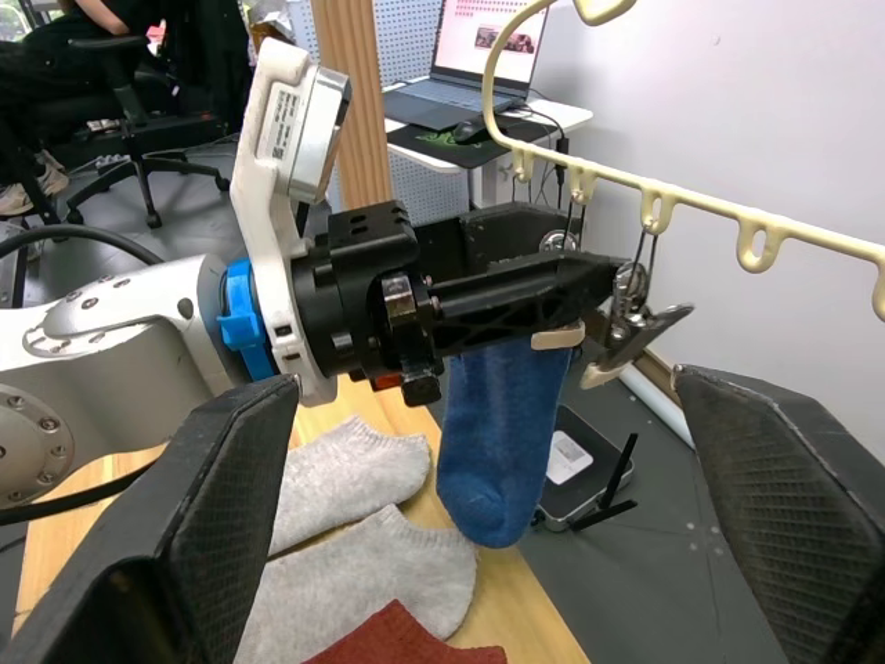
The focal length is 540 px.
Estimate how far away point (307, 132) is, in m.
0.152
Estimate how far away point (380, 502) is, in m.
0.352
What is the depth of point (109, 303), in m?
0.162
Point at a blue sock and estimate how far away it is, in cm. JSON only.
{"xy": [497, 421], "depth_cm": 24.4}
